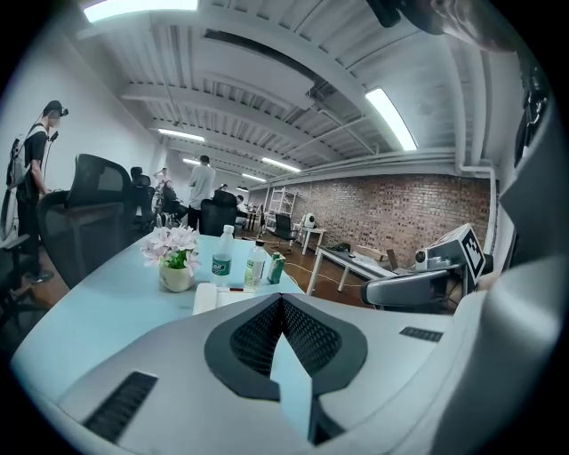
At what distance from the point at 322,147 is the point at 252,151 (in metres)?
2.212

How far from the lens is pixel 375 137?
2.135 m

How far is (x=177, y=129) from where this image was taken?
2.332 m

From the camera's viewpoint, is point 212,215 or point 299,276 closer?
point 212,215

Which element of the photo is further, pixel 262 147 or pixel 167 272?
pixel 262 147

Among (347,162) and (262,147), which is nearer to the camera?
(347,162)

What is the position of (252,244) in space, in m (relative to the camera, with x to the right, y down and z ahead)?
(-0.242, 0.141, 1.010)

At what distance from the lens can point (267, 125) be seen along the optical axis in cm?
245.7

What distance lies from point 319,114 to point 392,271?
285.2 centimetres

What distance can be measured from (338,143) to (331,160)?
1.842 ft

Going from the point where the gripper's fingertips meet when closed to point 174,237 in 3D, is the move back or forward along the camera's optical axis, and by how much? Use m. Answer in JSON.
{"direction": "forward", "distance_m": 0.204}

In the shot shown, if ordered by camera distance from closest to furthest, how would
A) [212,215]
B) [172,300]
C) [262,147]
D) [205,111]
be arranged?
[172,300]
[212,215]
[205,111]
[262,147]

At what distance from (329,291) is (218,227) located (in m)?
1.945

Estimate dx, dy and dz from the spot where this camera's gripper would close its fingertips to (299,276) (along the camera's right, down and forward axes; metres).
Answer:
(0.283, 0.889, 2.295)

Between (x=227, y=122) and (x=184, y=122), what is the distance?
4.410 ft

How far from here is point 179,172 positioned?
13.694ft

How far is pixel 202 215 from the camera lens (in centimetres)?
130.5

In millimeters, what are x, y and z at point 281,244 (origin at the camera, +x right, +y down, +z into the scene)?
(-70, 591, 4267)

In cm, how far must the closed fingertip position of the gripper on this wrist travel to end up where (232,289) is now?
30.1

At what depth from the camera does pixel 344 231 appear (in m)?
3.523

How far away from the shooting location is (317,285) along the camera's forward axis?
7.087 ft

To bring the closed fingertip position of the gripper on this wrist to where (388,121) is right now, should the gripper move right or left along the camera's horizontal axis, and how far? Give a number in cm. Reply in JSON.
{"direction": "right", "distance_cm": 130.2}

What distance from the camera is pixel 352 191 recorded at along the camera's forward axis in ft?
11.416

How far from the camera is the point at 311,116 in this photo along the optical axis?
2260 millimetres

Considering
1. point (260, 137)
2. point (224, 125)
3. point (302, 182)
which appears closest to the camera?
point (224, 125)

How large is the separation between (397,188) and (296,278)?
9.780 ft

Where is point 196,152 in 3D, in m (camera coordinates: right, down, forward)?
(-3.184, -2.732, 4.071)
